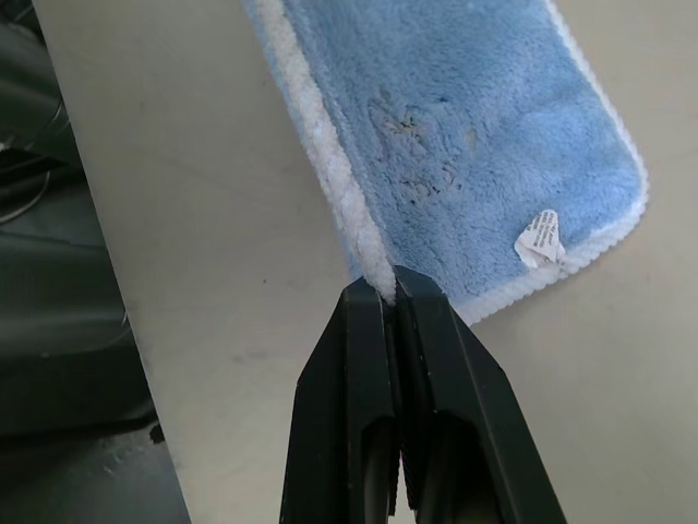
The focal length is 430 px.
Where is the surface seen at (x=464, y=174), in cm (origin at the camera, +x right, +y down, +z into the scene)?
(3.6, -2.6, 12.9)

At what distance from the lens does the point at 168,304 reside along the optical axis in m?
0.163

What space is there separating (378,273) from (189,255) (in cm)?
10.9

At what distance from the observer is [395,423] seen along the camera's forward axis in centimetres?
5.9

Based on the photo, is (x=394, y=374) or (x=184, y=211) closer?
(x=394, y=374)

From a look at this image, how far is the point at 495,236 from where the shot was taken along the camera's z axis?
130 mm

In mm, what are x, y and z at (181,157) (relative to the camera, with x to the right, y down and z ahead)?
(-67, -43, 178)

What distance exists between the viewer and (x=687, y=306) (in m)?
0.164

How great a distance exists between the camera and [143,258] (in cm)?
16.7

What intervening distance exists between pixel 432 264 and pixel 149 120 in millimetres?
136

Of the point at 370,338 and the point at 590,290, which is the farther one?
the point at 590,290

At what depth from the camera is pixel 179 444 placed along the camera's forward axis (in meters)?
0.150

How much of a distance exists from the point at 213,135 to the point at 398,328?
137 mm

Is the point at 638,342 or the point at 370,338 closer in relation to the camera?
the point at 370,338

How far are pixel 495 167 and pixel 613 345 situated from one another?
3.23 inches

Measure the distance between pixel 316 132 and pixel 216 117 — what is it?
111mm

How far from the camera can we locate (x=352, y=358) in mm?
65

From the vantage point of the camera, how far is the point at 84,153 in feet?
0.578

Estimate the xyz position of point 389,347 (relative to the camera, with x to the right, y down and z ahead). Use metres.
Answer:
(0.008, 0.014, 0.072)

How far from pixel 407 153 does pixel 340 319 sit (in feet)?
0.236

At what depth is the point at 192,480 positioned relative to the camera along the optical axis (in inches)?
5.82
